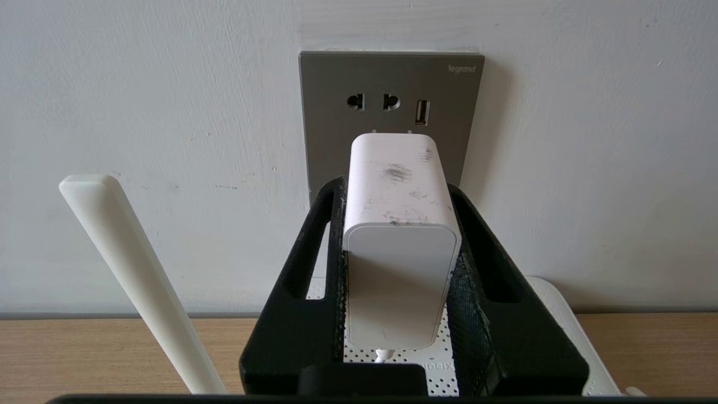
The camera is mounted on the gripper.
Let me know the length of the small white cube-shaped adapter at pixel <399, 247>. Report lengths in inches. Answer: 2.8 inches
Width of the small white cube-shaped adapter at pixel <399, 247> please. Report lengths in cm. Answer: 3.0 centimeters
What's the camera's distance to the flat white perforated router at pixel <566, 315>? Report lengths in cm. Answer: 22.4 centimeters
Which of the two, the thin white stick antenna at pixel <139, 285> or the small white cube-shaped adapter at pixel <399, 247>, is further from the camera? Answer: the thin white stick antenna
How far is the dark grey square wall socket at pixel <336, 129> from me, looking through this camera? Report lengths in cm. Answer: 18.3 centimeters
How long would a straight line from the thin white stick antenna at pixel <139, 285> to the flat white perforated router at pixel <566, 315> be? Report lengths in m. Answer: 0.232 meters
